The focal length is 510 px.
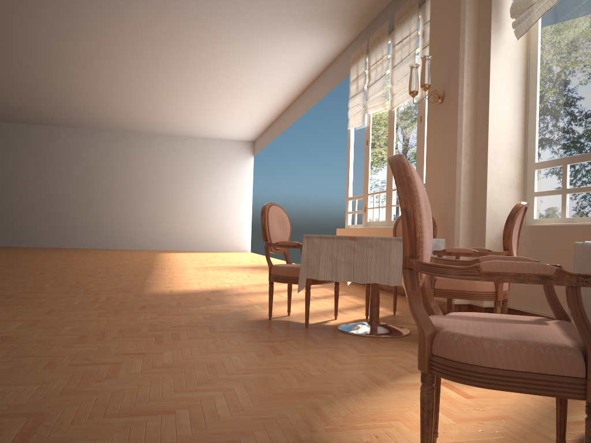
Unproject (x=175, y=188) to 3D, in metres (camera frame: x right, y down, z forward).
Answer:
(-4.18, -1.35, 17.76)

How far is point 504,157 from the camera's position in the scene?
13.7 feet

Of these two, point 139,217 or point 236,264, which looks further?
point 139,217

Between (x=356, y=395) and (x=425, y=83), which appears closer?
(x=356, y=395)

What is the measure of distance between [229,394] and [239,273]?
6.41 meters

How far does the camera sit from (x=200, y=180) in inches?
708

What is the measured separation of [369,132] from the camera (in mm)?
7556

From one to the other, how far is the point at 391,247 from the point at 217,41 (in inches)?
272

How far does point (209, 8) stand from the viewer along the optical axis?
7624 mm

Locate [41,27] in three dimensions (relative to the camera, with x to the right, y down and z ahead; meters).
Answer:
(-4.24, -3.34, 8.54)

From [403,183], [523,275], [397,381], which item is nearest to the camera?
[523,275]

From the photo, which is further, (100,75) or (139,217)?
(139,217)

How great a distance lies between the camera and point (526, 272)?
122 centimetres

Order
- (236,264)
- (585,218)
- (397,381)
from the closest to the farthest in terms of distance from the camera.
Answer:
(397,381), (585,218), (236,264)

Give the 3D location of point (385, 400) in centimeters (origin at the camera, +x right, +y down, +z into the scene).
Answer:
(37, 71, 212)

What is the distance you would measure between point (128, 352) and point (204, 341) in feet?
1.59

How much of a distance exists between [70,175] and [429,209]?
17.3m

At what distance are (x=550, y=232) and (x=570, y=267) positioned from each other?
0.31 metres

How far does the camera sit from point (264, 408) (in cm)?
197

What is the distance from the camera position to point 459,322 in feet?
4.87

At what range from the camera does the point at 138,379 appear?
7.52 feet

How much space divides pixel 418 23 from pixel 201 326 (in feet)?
15.1

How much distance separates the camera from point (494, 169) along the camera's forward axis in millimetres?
4170
